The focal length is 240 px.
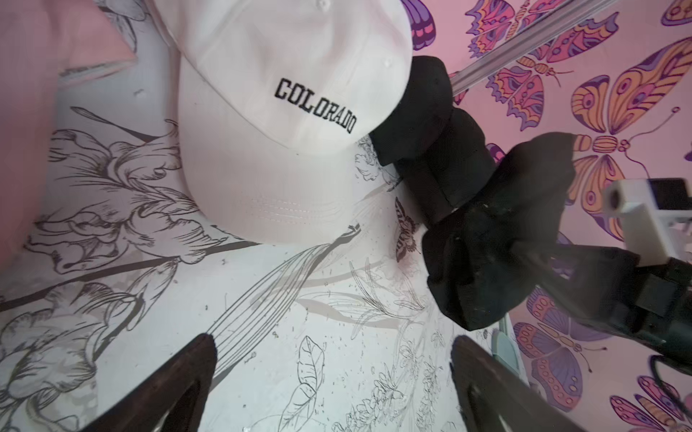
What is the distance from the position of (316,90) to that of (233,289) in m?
0.151

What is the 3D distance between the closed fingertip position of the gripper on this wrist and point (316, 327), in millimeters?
136

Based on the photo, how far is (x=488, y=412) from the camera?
82 millimetres

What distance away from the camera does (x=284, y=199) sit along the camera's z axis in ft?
0.651

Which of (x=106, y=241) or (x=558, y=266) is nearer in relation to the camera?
(x=106, y=241)

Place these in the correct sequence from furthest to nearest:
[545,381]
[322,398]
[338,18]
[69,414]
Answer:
[545,381], [322,398], [338,18], [69,414]

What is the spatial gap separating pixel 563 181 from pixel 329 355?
0.262 m

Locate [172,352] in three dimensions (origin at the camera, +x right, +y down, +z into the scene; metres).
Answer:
(-0.099, 0.082, 0.149)

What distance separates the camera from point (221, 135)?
0.179 meters

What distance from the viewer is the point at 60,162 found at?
0.136 m

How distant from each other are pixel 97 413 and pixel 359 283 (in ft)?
0.688

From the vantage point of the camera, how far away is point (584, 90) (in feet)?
1.629

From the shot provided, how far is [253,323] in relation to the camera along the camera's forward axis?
0.185 m

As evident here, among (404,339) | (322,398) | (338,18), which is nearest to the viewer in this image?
(338,18)

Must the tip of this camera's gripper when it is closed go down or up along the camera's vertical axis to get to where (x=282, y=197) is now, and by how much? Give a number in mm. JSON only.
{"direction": "up", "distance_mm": 61}

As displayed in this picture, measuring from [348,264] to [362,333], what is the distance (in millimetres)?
69

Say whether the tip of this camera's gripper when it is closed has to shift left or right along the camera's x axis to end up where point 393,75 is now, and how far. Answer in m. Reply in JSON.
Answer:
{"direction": "right", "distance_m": 0.049}

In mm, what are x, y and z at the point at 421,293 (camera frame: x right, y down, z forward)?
(125, 111, 348)

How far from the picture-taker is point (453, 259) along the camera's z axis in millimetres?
257

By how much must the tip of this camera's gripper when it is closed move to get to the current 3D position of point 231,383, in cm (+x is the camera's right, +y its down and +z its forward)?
(-7.0, 6.0, 7.1)

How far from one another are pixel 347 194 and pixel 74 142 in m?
0.205

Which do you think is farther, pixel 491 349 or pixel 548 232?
pixel 491 349

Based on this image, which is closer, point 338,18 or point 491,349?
point 338,18

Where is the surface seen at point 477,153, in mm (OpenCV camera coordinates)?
(231, -88, 391)

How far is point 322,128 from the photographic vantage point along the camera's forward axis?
0.199 m

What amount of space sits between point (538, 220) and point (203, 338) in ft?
0.931

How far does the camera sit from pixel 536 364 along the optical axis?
1.906 feet
